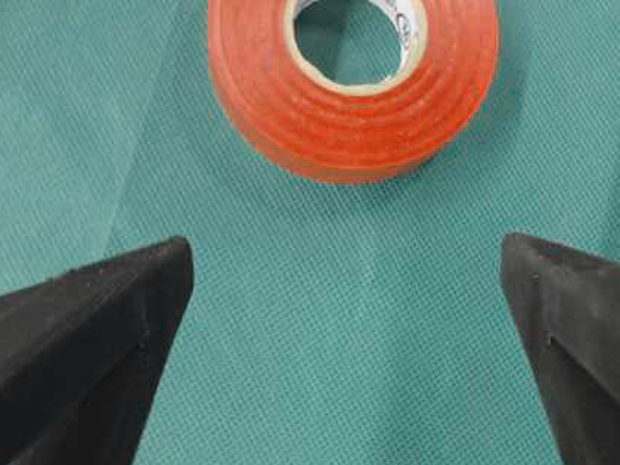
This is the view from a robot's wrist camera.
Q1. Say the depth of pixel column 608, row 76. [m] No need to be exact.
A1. approximately 0.26 m

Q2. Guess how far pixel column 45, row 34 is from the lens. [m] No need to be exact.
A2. approximately 0.25 m

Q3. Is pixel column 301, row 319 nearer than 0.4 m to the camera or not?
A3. yes

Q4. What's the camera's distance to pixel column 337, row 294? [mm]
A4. approximately 245 mm

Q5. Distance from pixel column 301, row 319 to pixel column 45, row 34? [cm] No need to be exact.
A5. approximately 10 cm

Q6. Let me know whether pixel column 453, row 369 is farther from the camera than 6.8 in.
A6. yes

